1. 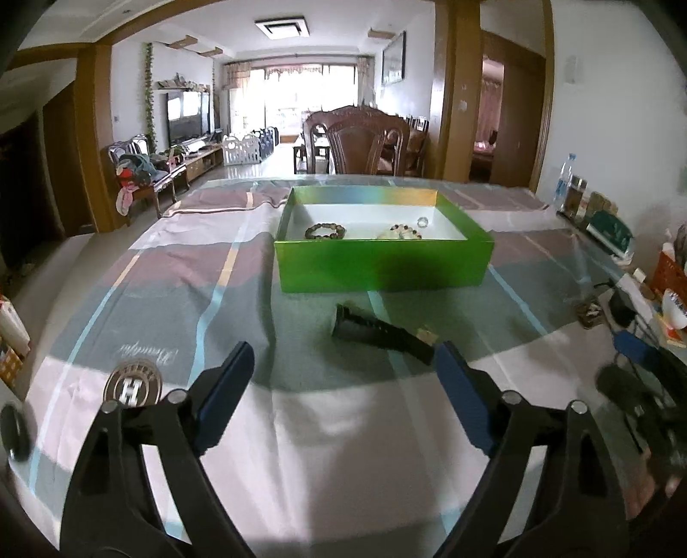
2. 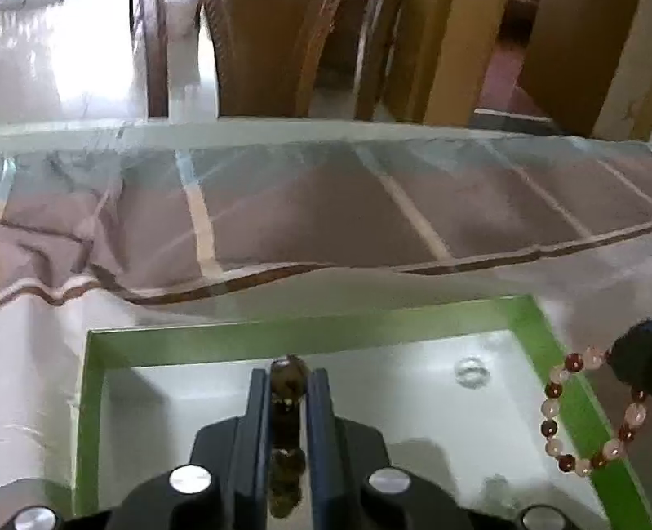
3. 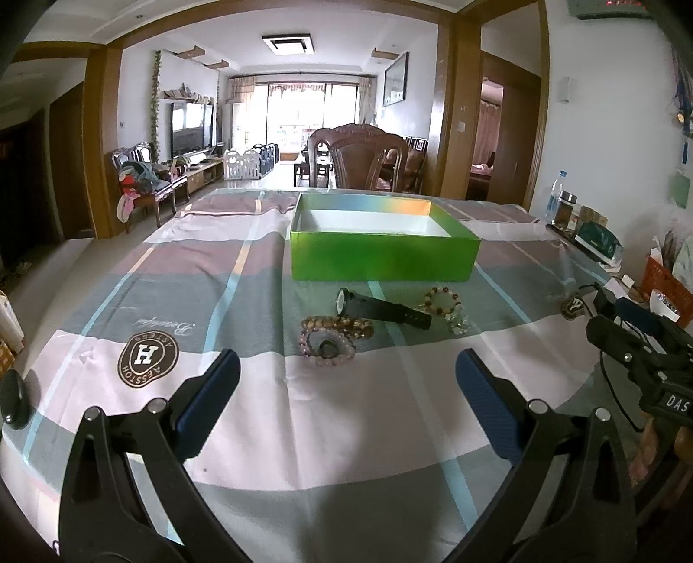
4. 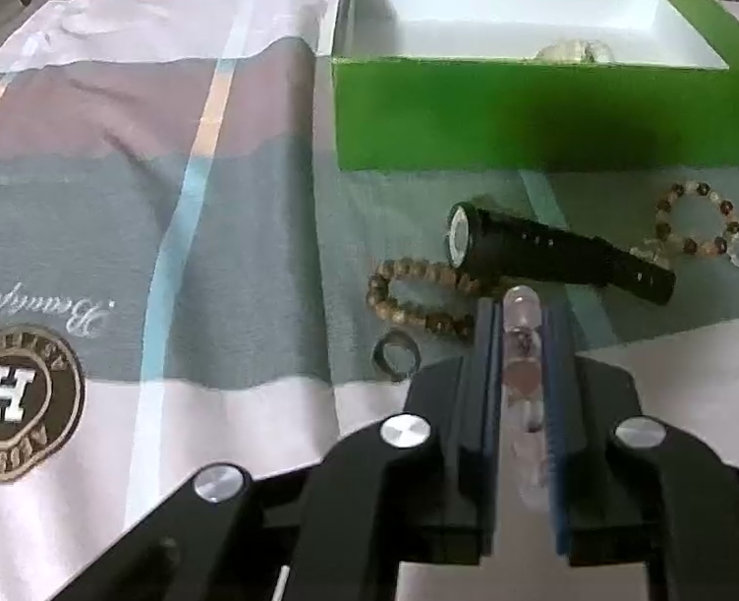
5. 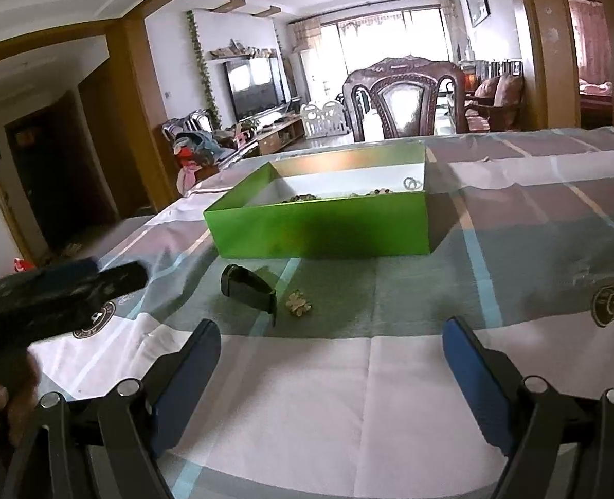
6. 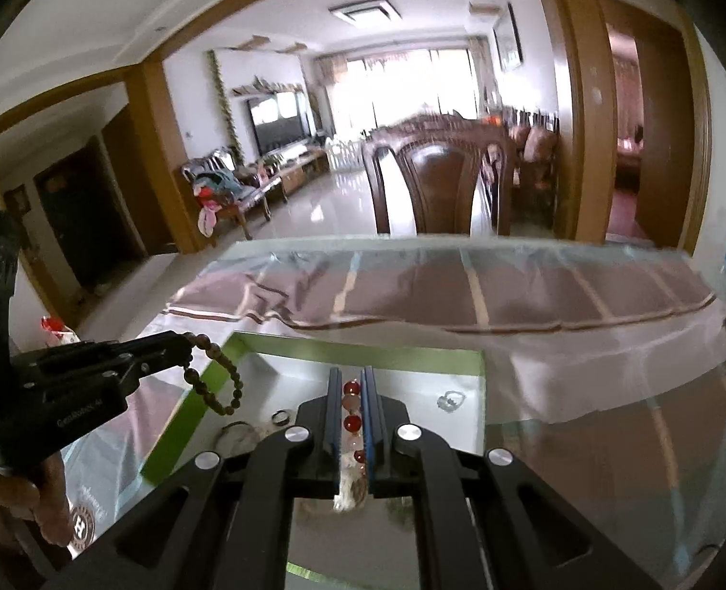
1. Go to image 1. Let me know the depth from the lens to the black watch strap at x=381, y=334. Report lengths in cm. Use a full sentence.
In camera coordinates, the black watch strap at x=381, y=334 has a depth of 25 centimetres.
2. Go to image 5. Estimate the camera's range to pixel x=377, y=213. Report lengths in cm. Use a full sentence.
From where the picture was taken, pixel x=377, y=213 is about 31 centimetres away.
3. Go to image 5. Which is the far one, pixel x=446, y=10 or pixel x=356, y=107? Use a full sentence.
Of pixel x=446, y=10 and pixel x=356, y=107, the camera is farther from pixel x=446, y=10.
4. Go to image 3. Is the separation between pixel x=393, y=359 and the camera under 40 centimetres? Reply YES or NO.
YES
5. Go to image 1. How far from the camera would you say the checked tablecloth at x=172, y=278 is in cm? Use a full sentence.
The picture puts the checked tablecloth at x=172, y=278 at a depth of 33 centimetres.
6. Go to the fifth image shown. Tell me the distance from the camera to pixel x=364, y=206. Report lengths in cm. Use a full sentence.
Seen from the camera, pixel x=364, y=206 lies at a depth of 31 centimetres.
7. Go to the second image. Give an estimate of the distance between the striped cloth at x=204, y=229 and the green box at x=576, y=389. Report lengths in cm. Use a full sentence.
Between the striped cloth at x=204, y=229 and the green box at x=576, y=389, the distance is 32 centimetres.
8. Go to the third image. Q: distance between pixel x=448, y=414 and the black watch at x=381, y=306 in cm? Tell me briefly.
Straight-line distance, pixel x=448, y=414 to the black watch at x=381, y=306: 14 centimetres.
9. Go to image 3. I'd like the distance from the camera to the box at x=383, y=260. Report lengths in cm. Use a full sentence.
The picture puts the box at x=383, y=260 at a depth of 36 centimetres.
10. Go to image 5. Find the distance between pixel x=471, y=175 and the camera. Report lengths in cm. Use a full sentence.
Pixel x=471, y=175 is at a depth of 44 centimetres.
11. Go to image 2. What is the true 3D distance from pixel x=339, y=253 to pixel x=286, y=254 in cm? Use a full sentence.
The distance of pixel x=339, y=253 from pixel x=286, y=254 is about 5 centimetres.
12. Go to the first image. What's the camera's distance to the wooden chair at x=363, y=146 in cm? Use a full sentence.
The wooden chair at x=363, y=146 has a depth from the camera of 101 centimetres.
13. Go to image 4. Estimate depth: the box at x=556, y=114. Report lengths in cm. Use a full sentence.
Looking through the camera, the box at x=556, y=114 is about 30 centimetres away.
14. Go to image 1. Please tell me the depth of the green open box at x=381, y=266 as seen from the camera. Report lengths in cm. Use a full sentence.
The z-distance from the camera to the green open box at x=381, y=266 is 30 centimetres.
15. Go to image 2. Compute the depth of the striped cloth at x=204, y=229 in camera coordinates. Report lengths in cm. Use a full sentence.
The striped cloth at x=204, y=229 lies at roughly 42 centimetres from the camera.
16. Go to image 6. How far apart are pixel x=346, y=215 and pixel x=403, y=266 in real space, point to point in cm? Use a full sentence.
Taking depth into account, pixel x=346, y=215 and pixel x=403, y=266 are 255 centimetres apart.
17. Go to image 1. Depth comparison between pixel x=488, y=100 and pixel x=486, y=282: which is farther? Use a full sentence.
Seen from the camera, of pixel x=488, y=100 and pixel x=486, y=282 the further one is pixel x=488, y=100.
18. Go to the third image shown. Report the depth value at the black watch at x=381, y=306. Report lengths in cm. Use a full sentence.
In camera coordinates, the black watch at x=381, y=306 has a depth of 29 centimetres.
